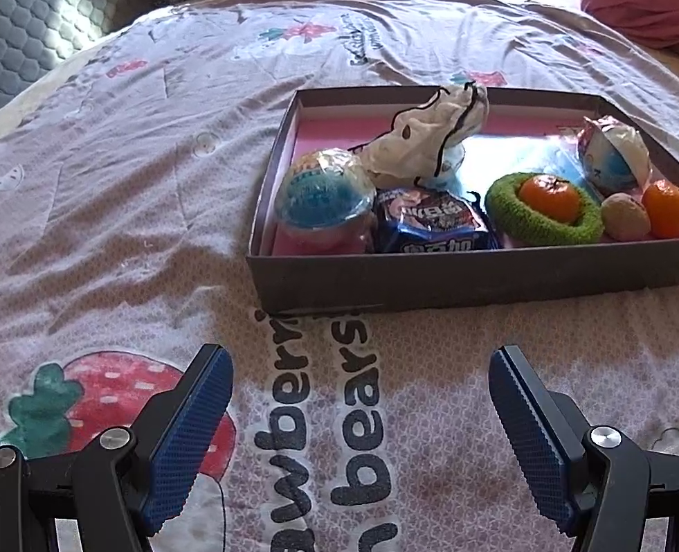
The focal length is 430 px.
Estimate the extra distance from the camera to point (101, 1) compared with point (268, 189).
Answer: 54.1 cm
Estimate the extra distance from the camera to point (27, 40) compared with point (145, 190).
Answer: 28.7 cm
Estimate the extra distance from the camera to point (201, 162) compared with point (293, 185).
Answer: 10.5 cm
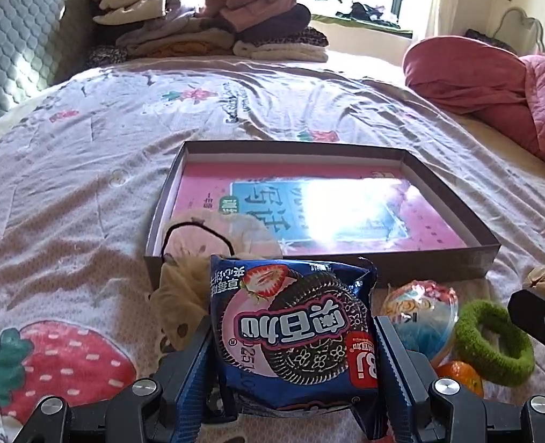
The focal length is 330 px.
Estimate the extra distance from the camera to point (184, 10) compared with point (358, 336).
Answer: 104.2 cm
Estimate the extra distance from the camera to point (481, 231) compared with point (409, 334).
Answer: 12.3 cm
